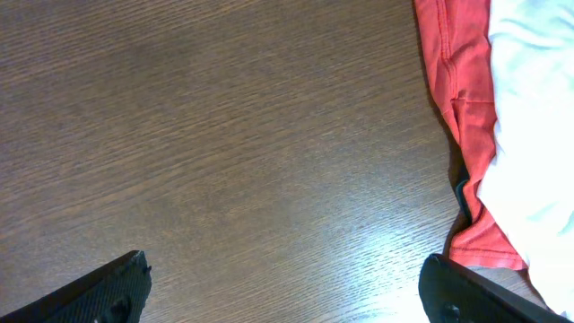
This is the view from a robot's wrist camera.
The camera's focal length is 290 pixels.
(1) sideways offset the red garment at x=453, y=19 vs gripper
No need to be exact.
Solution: 130 millimetres right.
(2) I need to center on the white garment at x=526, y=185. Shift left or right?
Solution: Right.
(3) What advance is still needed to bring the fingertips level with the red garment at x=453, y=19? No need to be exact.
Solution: 178 millimetres.
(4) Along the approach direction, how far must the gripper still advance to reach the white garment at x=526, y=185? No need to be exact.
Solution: 132 millimetres.
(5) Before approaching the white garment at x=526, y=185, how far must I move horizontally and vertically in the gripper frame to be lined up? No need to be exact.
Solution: 194 millimetres right and 43 millimetres down.
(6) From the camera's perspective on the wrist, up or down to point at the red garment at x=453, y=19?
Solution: Up.
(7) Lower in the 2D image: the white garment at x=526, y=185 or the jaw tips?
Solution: The jaw tips.
